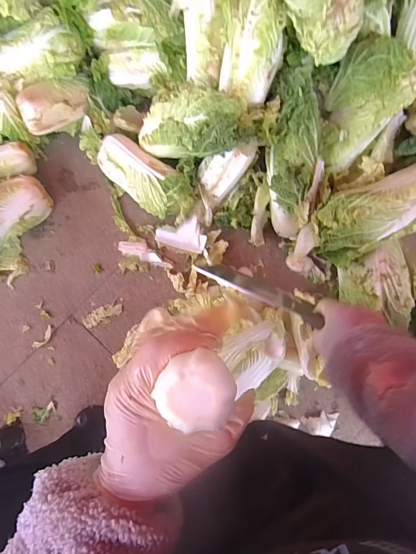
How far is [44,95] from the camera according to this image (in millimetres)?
676

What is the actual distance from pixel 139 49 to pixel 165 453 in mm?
733

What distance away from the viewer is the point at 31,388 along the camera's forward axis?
2.253 ft

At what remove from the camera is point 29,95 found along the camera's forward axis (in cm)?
66.7

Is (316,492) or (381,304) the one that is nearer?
(316,492)

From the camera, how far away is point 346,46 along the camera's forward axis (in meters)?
0.57

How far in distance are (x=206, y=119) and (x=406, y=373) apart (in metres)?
0.46

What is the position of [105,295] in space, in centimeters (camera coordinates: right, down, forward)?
(-20.6, 3.8, 72.7)

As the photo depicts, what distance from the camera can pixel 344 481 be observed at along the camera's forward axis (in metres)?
0.39

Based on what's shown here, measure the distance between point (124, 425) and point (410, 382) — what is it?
27.6 centimetres

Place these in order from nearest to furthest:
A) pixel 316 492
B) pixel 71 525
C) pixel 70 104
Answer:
1. pixel 71 525
2. pixel 316 492
3. pixel 70 104

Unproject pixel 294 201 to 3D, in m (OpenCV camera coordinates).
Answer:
(0.149, -0.127, 0.657)

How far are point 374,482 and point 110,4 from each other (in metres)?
0.81

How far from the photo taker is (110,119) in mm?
741

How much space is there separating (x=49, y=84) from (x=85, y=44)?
0.334 feet

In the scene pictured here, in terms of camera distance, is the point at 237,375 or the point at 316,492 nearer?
the point at 316,492

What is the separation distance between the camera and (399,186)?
2.117 ft

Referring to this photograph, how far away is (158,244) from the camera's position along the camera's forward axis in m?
0.75

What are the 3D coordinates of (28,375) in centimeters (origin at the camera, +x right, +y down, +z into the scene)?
(-34.9, 19.2, 68.7)

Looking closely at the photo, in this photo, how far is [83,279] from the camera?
2.375 ft

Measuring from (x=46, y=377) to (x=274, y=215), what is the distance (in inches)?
21.07

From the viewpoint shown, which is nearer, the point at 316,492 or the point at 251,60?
the point at 316,492

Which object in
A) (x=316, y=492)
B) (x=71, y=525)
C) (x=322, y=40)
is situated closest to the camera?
(x=71, y=525)
